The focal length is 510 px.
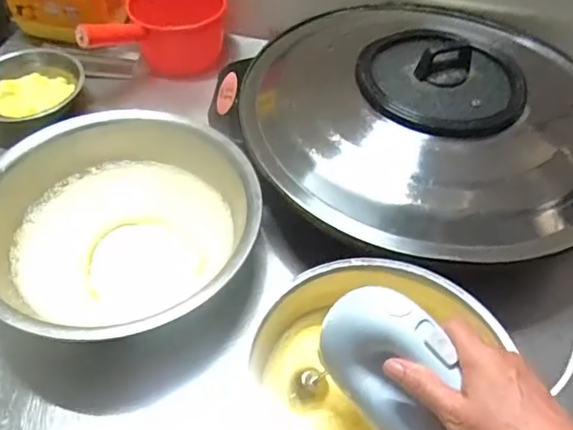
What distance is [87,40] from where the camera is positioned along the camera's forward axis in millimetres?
805

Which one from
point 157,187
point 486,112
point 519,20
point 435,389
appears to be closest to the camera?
point 435,389

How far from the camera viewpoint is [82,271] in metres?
0.645

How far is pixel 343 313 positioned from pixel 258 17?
2.625 ft

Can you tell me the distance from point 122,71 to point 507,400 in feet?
2.755

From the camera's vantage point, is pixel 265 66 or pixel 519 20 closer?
pixel 265 66

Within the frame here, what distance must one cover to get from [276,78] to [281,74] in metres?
0.014

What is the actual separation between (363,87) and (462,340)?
0.408 meters

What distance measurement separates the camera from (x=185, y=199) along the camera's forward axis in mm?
719

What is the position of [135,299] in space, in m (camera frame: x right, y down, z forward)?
(-0.184, 0.102, 0.622)

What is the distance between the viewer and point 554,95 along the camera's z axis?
73.0 cm

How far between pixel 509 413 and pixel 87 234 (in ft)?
1.801

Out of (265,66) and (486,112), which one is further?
(265,66)

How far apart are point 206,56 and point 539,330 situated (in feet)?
2.398

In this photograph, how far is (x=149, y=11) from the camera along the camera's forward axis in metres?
0.920

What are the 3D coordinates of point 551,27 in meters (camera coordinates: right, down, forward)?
(0.446, -0.315, 0.872)

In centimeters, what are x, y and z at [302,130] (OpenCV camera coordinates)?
(2.1, -11.2, 67.9)

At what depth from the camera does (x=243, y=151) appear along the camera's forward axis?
67.3 centimetres

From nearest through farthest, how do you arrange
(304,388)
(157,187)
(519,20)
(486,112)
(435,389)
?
(435,389)
(304,388)
(486,112)
(157,187)
(519,20)

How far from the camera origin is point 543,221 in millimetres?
707

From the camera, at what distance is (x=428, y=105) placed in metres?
0.663

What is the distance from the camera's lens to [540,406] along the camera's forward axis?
1.093ft

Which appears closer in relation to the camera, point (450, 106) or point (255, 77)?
point (450, 106)
